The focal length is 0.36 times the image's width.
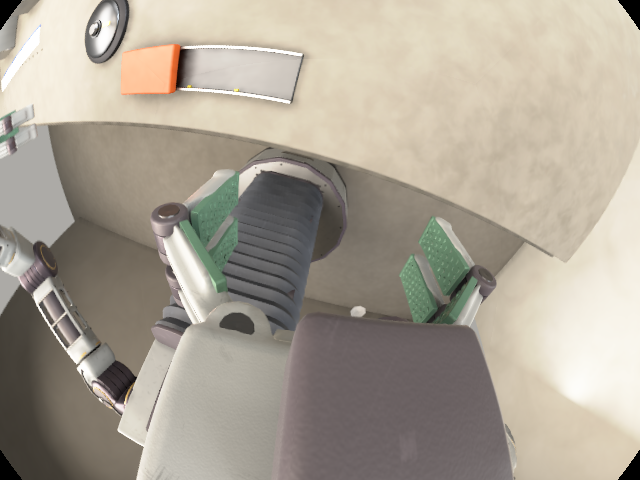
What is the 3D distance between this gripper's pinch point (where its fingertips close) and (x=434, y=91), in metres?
0.251

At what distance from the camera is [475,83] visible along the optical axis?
8.14 inches

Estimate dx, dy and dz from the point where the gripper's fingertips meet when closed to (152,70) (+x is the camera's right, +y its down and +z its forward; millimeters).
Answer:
(-247, -238, 68)

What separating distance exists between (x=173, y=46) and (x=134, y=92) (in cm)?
10.4

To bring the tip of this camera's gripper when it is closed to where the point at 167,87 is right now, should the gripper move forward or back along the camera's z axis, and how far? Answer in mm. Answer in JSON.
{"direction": "forward", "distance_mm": 88}

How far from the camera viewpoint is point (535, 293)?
1.018 metres

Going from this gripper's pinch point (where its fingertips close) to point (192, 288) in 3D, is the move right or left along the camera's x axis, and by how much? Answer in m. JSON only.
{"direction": "left", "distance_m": 0.043}

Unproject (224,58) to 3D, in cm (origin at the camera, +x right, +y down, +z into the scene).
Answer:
(-12.8, -24.3, 22.2)

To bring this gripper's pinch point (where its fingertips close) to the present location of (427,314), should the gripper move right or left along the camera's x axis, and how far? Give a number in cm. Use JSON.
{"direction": "right", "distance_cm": 5.2}

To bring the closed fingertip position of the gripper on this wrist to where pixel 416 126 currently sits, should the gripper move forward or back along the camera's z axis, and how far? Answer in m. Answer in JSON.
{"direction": "forward", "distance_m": 0.129}

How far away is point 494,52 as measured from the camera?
16.9 cm

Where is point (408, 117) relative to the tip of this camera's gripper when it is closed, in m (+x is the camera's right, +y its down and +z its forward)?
(0.110, -0.155, 0.123)

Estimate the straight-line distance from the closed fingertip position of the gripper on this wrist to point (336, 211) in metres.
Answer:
0.854

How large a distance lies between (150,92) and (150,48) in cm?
7.1

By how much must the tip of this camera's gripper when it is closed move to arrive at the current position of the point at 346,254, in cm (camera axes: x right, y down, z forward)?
(16.5, 10.0, 134.4)

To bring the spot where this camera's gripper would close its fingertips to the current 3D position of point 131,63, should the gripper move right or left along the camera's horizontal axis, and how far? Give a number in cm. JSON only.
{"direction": "left", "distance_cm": 29.4}

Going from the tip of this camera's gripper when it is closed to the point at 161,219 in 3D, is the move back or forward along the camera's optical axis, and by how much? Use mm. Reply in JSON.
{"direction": "back", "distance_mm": 66}

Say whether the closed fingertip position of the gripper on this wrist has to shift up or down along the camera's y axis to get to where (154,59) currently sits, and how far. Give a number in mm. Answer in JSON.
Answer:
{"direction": "up", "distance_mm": 249}

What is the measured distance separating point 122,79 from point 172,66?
0.373 feet

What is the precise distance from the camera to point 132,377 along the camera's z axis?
0.359m
